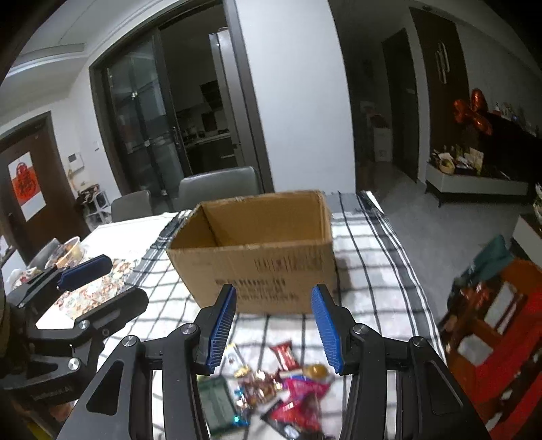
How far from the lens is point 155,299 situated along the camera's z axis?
0.395 meters

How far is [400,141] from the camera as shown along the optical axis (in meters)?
2.484

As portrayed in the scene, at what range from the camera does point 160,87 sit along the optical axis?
1174mm

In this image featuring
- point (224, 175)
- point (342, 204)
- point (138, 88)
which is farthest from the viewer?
point (138, 88)

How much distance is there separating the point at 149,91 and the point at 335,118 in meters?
1.485

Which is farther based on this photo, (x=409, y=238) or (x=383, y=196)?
(x=383, y=196)

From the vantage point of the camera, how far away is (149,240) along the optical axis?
63.7 centimetres

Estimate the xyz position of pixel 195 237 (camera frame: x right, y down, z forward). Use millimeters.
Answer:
(-142, 7, 357)

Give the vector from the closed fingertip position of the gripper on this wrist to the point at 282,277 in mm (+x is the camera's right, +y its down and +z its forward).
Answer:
(9, 21, 135)

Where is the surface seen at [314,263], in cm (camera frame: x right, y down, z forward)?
(4.8, 3.6, 24.4)

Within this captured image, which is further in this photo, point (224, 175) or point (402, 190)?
point (402, 190)

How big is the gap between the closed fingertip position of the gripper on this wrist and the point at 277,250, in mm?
110

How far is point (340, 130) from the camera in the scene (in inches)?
46.66

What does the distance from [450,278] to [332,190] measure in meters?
1.070

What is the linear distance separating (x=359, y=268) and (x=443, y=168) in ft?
6.446

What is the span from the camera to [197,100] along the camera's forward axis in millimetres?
2947

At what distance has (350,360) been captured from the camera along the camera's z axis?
0.061m

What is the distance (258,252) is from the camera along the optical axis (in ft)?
0.798

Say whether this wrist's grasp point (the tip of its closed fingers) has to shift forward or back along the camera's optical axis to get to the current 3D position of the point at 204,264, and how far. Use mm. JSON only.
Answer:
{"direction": "forward", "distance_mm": 141}

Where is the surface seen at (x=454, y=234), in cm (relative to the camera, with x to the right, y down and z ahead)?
(157.6, 1.0, 132.4)

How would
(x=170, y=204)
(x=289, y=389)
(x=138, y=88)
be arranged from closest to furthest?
(x=289, y=389) < (x=138, y=88) < (x=170, y=204)

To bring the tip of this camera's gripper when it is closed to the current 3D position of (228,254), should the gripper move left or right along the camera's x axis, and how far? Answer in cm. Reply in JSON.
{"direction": "left", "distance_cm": 5.7}

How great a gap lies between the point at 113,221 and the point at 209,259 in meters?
1.039

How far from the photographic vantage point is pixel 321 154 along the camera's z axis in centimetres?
130.3

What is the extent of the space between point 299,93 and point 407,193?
1.726 m

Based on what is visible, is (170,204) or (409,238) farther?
(170,204)

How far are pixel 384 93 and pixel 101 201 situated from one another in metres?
4.123
